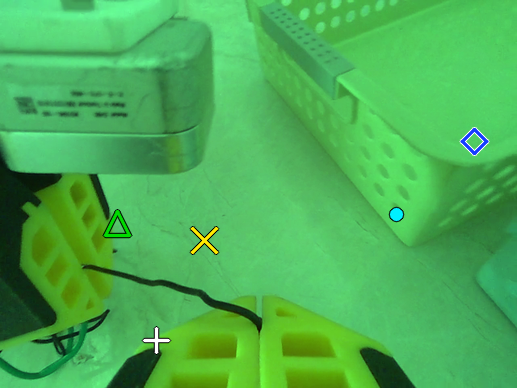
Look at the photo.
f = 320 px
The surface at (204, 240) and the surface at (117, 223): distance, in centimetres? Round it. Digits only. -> 6
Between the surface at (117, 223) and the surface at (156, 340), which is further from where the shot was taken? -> surface at (117, 223)
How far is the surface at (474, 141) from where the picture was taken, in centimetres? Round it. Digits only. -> 20
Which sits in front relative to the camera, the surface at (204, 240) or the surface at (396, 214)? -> surface at (396, 214)
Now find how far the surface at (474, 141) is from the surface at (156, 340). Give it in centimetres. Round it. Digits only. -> 22
